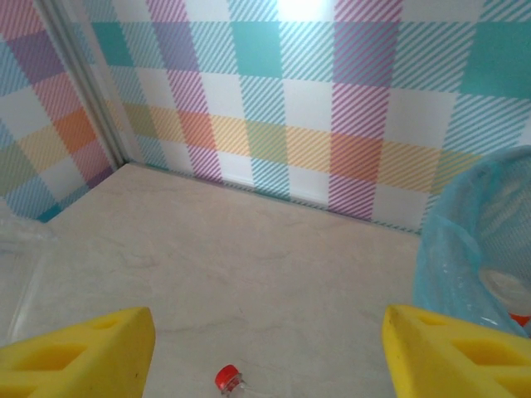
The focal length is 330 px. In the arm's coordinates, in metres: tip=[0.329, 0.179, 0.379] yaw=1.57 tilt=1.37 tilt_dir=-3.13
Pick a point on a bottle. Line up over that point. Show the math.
Bottle: pixel (229, 381)
Spot straight below the gripper: below the picture
Offset right in the picture ≈ -0.069 m
Offset up in the picture ≈ 0.120 m
Picture right, in the arm's axes = (cos(yaw), sin(yaw)) = (cos(1.57), sin(1.57)) = (0.001, 1.000)
Picture up, in the arm's axes = (-sin(yaw), cos(yaw)) = (-1.000, 0.001)
Move = offset right · picture right + offset up · picture up = -0.069 · (0.001, 1.000) + 0.120 · (-1.000, 0.001) = (-0.120, -0.069) m
Target = tip + move = (0.329, 0.179) + (-0.120, -0.069) = (0.209, 0.110) m
Distance to move = √((-0.120)² + (-0.069)²) = 0.138 m
Lined up before moving (within 0.02 m)? 0.138 ≥ 0.02, so no
